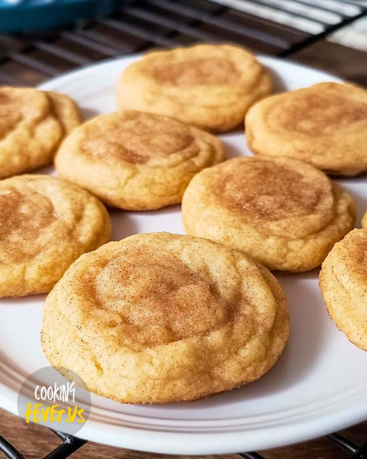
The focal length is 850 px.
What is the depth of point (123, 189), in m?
0.316
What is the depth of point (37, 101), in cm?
35.8
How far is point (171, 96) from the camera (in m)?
0.367
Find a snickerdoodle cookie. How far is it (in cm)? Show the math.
Pixel: (165, 319)
Endpoints: (43, 321), (287, 317)
Size in pixels = √((287 − 43)² + (321 − 317)²) = 244 px
Real size ≈ 7.3 cm
Depth = focal length × real size ÷ size in pixels = 850 × 7.3 ÷ 244 = 25.4 cm
